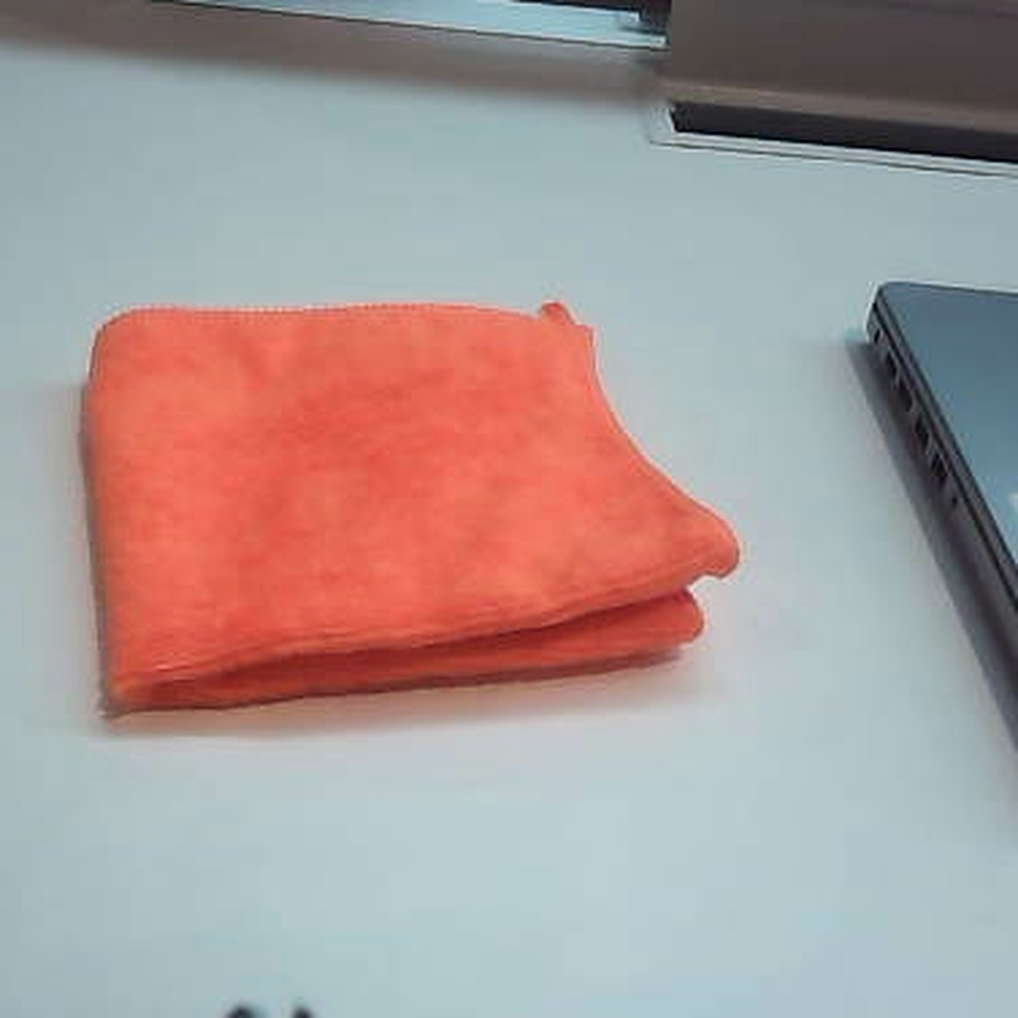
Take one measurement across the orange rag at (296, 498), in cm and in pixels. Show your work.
True span ≈ 14.8 cm
Opposite edges: (93, 515), (655, 468)
Span in the image = √((655 − 93)² + (515 − 468)²) = 564 px
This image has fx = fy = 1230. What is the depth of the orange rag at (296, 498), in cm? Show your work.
Depth = focal length × true span ÷ span in the image = 1230 × 14.8 ÷ 564 = 32.3 cm
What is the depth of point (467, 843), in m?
0.26
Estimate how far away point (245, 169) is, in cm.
53.2
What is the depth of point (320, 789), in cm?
26.6
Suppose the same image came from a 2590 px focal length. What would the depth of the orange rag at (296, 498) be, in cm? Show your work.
Depth = focal length × true span ÷ span in the image = 2590 × 14.8 ÷ 564 = 68.0 cm
